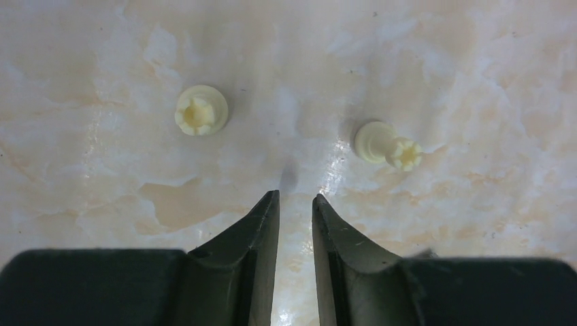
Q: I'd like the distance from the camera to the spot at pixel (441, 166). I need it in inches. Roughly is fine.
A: around 7 inches
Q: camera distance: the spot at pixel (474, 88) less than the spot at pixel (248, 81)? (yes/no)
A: no
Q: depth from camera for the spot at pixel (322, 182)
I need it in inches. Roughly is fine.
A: around 7 inches
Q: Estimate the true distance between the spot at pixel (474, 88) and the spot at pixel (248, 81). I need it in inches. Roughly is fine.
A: around 5 inches
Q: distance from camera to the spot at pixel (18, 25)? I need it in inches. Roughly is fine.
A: around 5 inches
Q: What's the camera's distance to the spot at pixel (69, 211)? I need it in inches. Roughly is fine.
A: around 6 inches
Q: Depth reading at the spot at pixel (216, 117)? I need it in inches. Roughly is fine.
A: around 5 inches
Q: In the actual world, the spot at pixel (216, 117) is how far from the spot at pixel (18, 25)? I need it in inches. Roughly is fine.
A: around 4 inches
